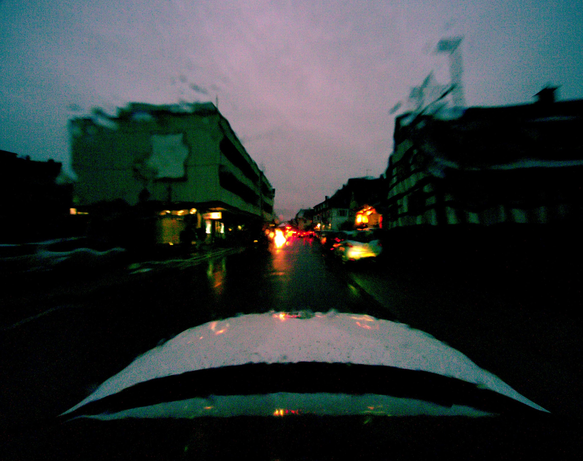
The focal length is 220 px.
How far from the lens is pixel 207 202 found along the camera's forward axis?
18057 millimetres

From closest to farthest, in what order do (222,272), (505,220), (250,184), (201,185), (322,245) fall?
(222,272)
(505,220)
(201,185)
(322,245)
(250,184)

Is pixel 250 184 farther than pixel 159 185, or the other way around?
pixel 250 184

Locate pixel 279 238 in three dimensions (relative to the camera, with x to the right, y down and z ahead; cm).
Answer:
(-459, 275, 6288)

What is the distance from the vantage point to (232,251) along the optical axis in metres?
16.4

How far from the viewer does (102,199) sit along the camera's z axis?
60.5 ft

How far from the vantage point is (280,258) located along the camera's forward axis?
12142 mm

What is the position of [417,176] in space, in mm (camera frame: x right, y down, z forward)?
(7011, -2978, 12513)

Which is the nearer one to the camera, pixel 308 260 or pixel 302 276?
pixel 302 276

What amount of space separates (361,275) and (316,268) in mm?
2094

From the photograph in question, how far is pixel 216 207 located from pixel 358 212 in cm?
2110

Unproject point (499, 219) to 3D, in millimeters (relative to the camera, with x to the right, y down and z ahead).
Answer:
(9245, -453, 9867)

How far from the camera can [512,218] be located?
980cm

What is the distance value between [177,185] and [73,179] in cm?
922

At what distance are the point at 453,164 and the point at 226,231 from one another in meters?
21.5

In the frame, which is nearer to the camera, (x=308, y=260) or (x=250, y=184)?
(x=308, y=260)

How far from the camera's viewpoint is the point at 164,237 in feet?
55.5

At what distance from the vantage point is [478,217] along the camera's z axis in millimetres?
9978

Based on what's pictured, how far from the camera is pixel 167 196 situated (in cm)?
1818

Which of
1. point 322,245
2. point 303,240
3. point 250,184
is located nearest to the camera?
point 322,245

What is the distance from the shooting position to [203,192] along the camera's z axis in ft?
59.1

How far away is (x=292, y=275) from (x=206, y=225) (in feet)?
46.1

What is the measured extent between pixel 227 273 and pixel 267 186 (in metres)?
34.3
